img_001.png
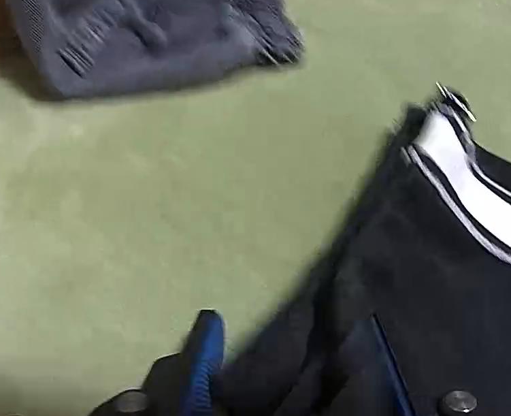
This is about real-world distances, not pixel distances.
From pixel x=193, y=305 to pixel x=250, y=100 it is 12.9 centimetres.
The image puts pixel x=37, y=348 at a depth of 12.5 centimetres.
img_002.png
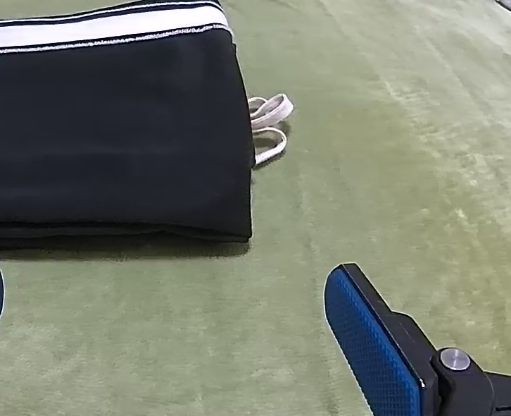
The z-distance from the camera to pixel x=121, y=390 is 22.2 centimetres.
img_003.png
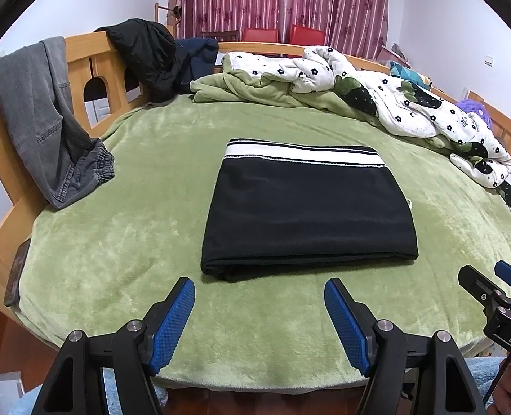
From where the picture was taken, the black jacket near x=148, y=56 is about 64.0 centimetres away.
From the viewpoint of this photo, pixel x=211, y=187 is 41.3 centimetres away.
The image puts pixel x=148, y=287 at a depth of 25.0 centimetres.
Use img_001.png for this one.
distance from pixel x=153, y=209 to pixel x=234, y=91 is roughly 9.8 centimetres
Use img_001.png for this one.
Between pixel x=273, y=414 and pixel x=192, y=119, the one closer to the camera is pixel x=273, y=414.
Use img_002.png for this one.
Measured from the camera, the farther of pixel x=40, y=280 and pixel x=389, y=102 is pixel x=389, y=102.
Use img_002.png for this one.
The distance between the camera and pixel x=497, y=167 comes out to 36.9 centimetres.
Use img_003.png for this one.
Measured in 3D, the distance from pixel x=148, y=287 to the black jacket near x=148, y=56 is 84.3 centimetres.
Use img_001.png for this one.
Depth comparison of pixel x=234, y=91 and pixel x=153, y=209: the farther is pixel x=234, y=91.
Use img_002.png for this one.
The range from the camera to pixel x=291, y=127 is 38.1 centimetres.
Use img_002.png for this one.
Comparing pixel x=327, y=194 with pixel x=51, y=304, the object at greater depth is pixel x=327, y=194.
